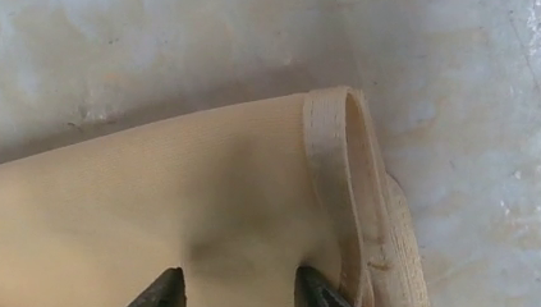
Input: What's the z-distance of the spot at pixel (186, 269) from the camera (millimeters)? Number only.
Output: 156
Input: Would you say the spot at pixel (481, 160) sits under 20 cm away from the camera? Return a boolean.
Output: true
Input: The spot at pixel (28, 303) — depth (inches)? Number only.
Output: 6.6
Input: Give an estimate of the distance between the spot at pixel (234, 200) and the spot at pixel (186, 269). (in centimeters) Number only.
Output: 2.7
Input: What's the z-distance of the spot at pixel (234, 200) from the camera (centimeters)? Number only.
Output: 14.5
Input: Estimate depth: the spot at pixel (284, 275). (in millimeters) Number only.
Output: 150
